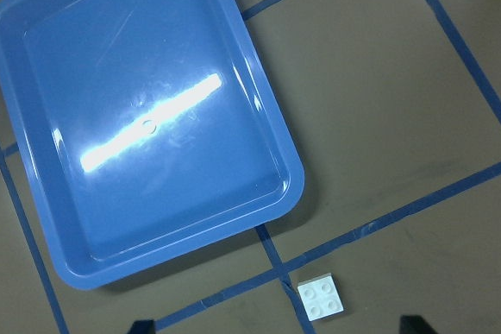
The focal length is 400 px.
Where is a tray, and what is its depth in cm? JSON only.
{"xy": [159, 153], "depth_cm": 41.7}
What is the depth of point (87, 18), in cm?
44.8
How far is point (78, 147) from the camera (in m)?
0.44
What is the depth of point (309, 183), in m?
0.38
